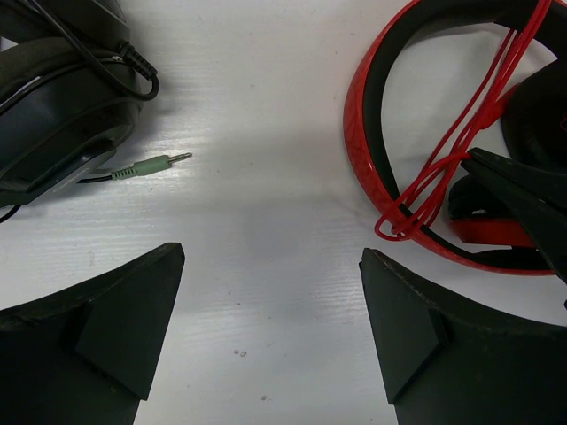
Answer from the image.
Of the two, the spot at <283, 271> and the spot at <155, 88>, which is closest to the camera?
spot at <155, 88>
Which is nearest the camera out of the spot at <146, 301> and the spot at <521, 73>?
spot at <146, 301>
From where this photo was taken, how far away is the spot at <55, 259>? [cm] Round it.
21
